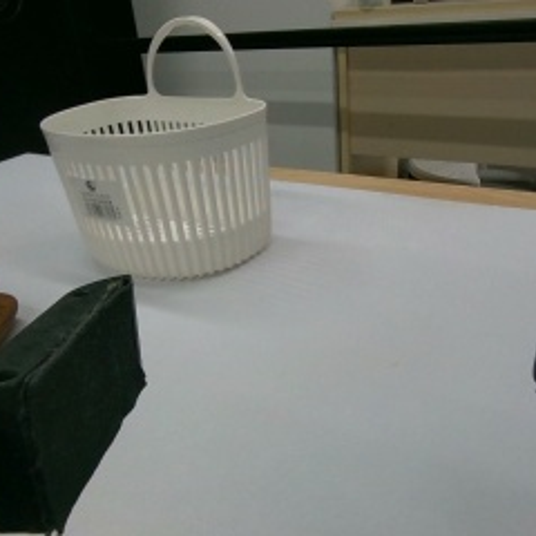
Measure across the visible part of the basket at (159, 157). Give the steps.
Real size ≈ 13.6 cm
Edges: (68, 193), (264, 120)
Apparent size = √((264 - 68)² + (193 - 120)²) = 209 px
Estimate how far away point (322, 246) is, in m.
0.36
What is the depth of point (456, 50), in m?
1.28
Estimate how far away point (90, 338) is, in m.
0.08
